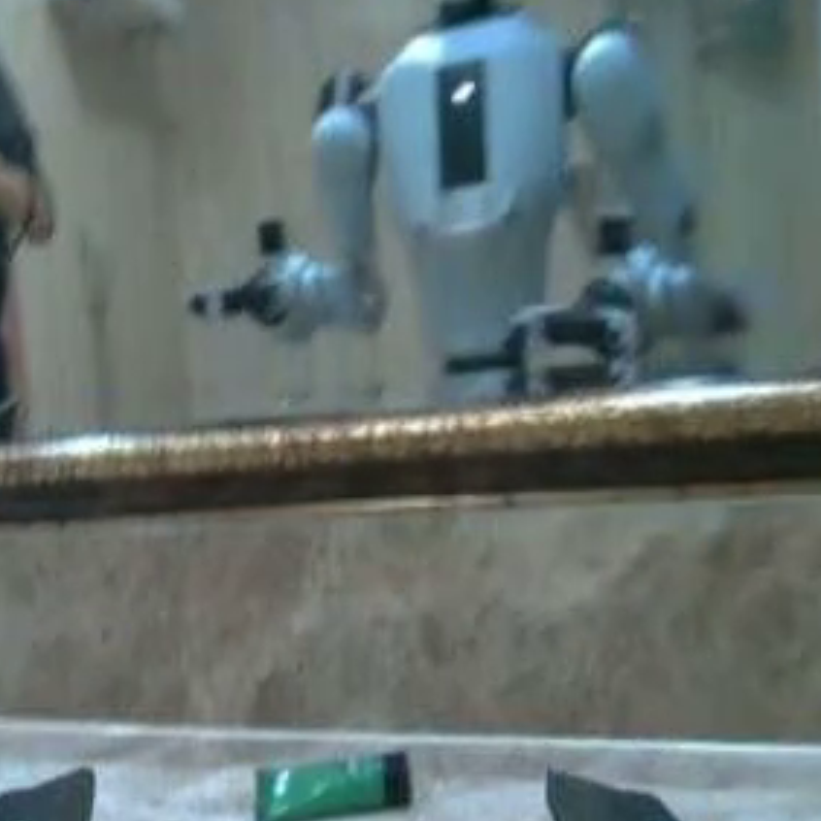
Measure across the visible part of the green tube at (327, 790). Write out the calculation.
True span: about 9.9 cm
Edge pixels: (257, 800), (410, 779)
Apparent span = sqrt((410 - 257)^2 + (800 - 779)^2) = 154 px
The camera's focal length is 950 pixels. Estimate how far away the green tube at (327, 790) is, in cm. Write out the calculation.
Distance from the camera = focal length * true span / apparent span = 950 * 9.9 / 154 = 61.1 cm
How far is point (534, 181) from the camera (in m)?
1.365
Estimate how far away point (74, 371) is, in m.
2.766
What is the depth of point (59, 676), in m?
0.771
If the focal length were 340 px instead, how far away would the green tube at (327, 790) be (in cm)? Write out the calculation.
Distance from the camera = focal length * true span / apparent span = 340 * 9.9 / 154 = 21.9 cm
